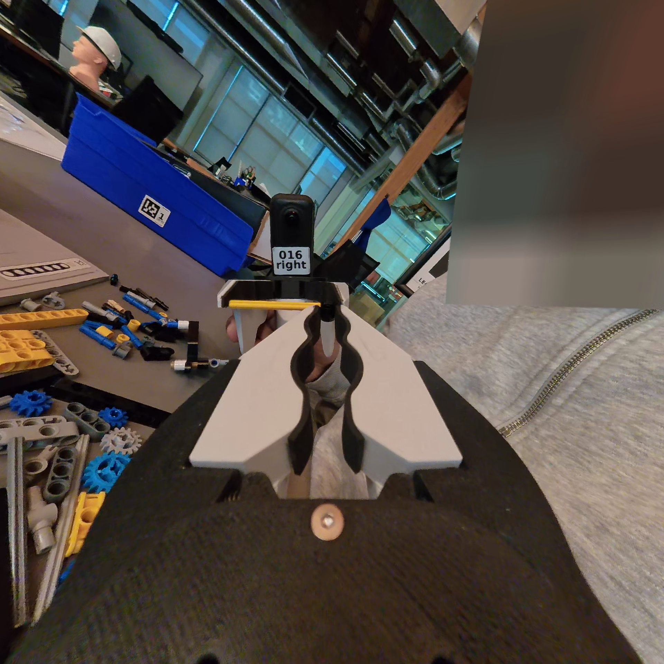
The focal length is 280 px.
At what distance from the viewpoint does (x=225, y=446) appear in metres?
0.067

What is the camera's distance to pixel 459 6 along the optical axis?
1940mm

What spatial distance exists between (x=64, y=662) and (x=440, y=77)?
3.542 m

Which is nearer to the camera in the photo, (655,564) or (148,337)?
(655,564)

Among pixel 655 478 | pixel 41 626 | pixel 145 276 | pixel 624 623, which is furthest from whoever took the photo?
pixel 145 276

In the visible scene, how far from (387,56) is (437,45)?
1.409 m

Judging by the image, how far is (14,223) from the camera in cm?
23.0

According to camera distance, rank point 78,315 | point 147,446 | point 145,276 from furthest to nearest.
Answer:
1. point 145,276
2. point 78,315
3. point 147,446

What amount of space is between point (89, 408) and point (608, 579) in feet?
0.853

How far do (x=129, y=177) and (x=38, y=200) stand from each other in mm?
153

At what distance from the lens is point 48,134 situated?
0.492 metres

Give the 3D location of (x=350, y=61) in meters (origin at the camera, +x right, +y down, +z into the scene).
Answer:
(0.242, -3.481, 3.583)

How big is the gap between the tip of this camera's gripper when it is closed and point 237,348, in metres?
0.199

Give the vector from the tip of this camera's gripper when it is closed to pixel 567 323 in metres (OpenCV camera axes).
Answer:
(0.172, 0.008, 0.051)

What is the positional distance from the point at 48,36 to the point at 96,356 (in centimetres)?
427.2

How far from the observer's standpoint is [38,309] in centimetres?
17.9

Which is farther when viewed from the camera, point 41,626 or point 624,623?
point 624,623

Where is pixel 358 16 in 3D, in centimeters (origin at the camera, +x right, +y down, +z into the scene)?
(28.7, -347.5, 306.7)

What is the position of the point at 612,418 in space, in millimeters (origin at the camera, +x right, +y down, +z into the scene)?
(156, 48, 155)

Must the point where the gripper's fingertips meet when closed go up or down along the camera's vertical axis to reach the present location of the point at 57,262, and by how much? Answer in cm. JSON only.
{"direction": "up", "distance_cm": 4.2}

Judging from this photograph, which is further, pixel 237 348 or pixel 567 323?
pixel 237 348

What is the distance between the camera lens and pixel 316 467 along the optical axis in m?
0.225

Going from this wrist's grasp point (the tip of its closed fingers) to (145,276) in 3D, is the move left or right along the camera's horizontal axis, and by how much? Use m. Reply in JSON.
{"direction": "left", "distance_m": 0.210}

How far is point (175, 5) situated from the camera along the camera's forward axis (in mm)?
4758

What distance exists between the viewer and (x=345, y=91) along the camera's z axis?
3.947 meters

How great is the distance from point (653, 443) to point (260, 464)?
192mm

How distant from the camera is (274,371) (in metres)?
0.089
